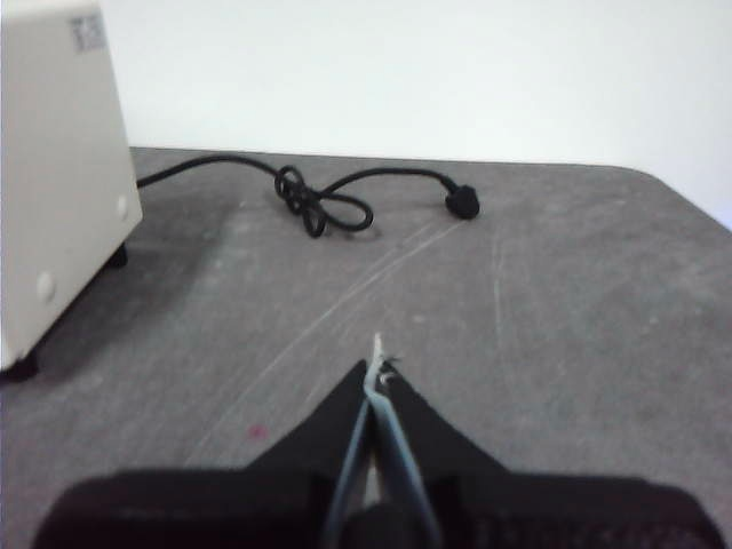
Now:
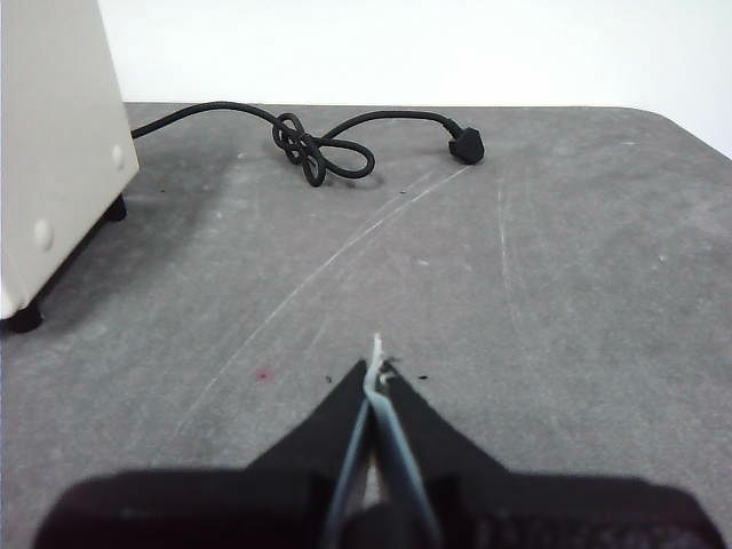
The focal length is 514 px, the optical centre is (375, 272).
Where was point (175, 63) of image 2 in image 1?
[183, 112]
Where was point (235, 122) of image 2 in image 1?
[237, 171]
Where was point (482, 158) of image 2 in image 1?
[477, 214]
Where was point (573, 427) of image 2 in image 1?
hidden
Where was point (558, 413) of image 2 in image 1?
hidden
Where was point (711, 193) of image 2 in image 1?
[700, 256]
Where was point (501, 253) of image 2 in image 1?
[495, 311]
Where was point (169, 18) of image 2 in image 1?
[179, 71]
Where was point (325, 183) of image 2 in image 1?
[324, 234]
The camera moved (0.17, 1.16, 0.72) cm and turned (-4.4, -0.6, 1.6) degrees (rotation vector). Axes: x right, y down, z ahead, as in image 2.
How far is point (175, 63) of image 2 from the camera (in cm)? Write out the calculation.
Match in image 1: (183, 112)
Lens distortion: small
With the camera's turn undone = (183, 112) rotated by (4.4, 0.6, -1.6) degrees = (179, 74)
Disparity in y = 74 − 63 = 11 px
Pixels from centre = 74 − 272 = -198 px
Depth = (focal length × move down − pixels from centre × move ahead) / disparity = (514 × 1.16 − (-198) × 0.72) / 11 = (596.24 − (-142.56)) / 11 = 738.8 / 11 = 67.2 cm
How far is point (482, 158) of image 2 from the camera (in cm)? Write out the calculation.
Match in image 1: (477, 214)
Lens distortion: small
With the camera's turn undone = (477, 214) rotated by (4.4, 0.6, -1.6) degrees = (482, 170)
Disparity in y = 170 − 158 = 12 px
Pixels from centre = 170 − 272 = -102 px
Depth = (focal length × move down − pixels from centre × move ahead) / disparity = (514 × 1.16 − (-102) × 0.72) / 12 = (596.24 − (-73.44)) / 12 = 669.68 / 12 = 55.8 cm
